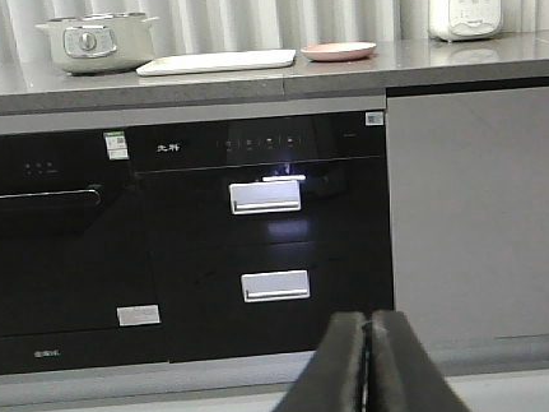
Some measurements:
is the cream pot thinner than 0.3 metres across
yes

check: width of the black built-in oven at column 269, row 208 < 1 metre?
yes

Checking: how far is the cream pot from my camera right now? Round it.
It's 1.5 metres away.

